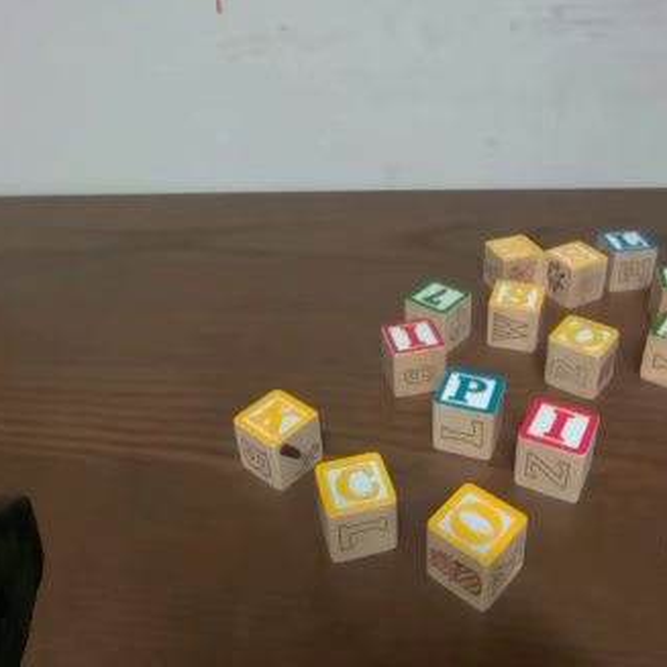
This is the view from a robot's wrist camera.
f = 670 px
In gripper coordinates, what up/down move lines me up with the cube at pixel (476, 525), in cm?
The up/down offset of the cube at pixel (476, 525) from the tool axis, in the gripper's frame, is 11.9cm down.
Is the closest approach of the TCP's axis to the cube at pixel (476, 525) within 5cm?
nope
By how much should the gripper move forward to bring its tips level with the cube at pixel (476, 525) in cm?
To be level with the cube at pixel (476, 525), the gripper must still advance 12.2cm.
